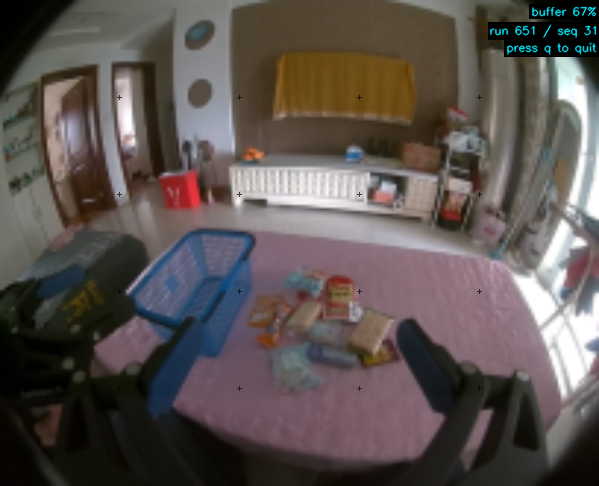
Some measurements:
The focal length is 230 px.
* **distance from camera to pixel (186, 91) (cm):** 164.4
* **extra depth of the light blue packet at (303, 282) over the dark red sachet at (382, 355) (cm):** 12.9
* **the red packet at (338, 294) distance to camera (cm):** 47.9
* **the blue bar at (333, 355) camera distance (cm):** 35.7
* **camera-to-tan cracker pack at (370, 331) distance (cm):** 39.5
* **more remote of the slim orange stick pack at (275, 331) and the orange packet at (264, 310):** orange packet
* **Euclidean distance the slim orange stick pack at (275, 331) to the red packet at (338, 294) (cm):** 16.1
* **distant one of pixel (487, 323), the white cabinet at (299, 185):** white cabinet at (299, 185)
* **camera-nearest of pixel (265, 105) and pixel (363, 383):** pixel (363, 383)
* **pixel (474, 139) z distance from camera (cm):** 115.9
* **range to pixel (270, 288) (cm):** 52.1
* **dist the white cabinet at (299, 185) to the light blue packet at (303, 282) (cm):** 139.7
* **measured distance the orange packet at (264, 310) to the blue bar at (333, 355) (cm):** 17.7
